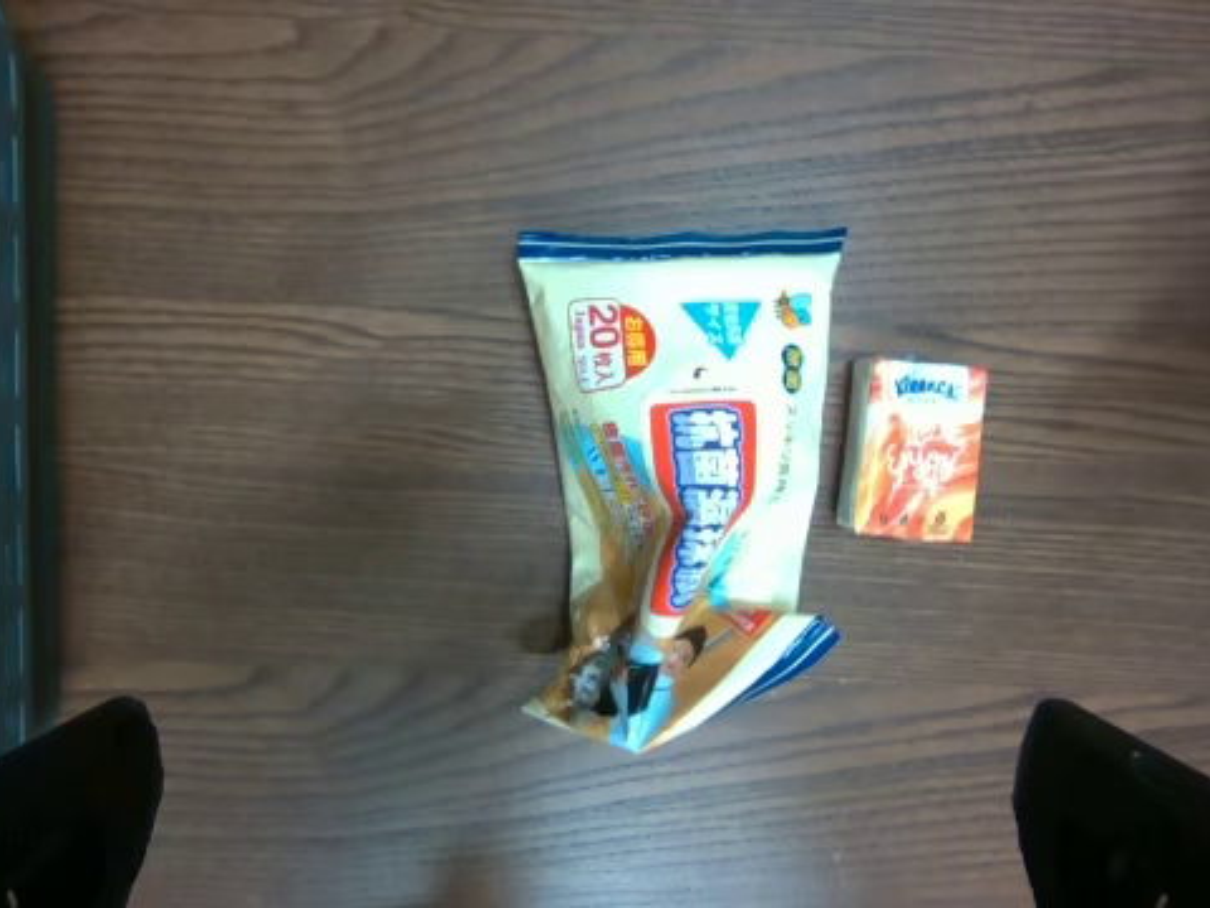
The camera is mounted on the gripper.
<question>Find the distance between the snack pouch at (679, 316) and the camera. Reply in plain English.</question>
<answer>Its depth is about 327 mm.</answer>
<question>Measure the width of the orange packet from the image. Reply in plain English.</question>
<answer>Close to 53 mm.</answer>
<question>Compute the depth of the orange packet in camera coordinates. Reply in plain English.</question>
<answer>The camera is 340 mm from the orange packet.</answer>
